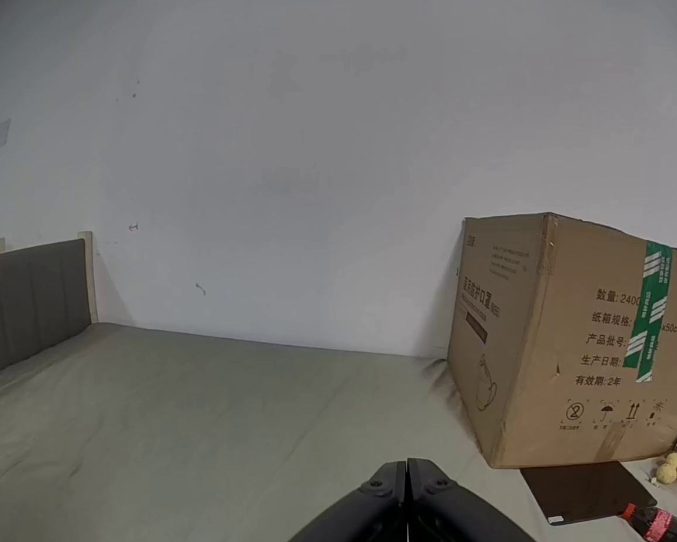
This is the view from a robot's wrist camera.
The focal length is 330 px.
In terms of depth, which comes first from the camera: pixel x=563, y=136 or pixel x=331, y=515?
pixel x=331, y=515
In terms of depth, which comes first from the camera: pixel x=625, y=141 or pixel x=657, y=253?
pixel x=657, y=253
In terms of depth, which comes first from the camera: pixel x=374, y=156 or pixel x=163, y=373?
pixel x=163, y=373
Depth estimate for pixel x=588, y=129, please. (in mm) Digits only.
930
